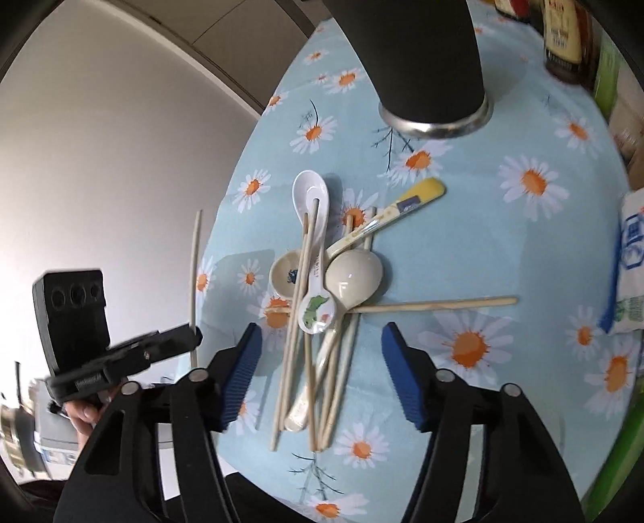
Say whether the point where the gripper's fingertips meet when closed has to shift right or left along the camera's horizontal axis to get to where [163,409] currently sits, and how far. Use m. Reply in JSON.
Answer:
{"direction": "left", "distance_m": 0.054}

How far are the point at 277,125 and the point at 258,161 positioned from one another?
6.5 centimetres

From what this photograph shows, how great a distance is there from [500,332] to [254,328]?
146 millimetres

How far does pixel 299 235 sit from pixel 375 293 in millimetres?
90

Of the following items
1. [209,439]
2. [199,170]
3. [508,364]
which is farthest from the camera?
[199,170]

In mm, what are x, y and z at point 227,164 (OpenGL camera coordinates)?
(-589, 656, -1408)

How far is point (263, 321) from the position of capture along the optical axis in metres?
0.220

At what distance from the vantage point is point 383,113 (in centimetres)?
20.8

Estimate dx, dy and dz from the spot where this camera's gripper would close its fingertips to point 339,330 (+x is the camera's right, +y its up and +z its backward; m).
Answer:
(0.013, -0.009, -0.045)

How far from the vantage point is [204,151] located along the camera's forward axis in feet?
4.117

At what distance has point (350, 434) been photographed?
0.151 m

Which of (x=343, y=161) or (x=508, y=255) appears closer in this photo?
(x=508, y=255)

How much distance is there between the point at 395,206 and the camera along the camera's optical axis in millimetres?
173

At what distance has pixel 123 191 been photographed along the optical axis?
2.954 feet

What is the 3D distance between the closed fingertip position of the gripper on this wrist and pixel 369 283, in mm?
54

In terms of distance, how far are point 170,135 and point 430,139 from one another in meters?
1.409

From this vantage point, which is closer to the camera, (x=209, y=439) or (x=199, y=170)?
(x=209, y=439)

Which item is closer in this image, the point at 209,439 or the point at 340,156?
the point at 209,439

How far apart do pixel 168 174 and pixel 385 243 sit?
53.24 inches

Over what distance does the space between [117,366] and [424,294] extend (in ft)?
0.705

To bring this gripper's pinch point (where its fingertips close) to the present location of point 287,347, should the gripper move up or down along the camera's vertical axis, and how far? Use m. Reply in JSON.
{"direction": "down", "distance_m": 0.027}

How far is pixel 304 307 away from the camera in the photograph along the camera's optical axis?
173 mm

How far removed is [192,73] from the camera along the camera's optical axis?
1.013m

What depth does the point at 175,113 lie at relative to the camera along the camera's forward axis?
3.366ft

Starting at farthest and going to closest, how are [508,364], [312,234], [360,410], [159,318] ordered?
[159,318]
[312,234]
[360,410]
[508,364]

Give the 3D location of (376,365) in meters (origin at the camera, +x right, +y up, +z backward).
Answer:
(0.040, -0.068, -0.159)

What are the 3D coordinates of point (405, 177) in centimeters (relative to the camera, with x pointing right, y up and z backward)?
(7.1, 7.4, -18.4)
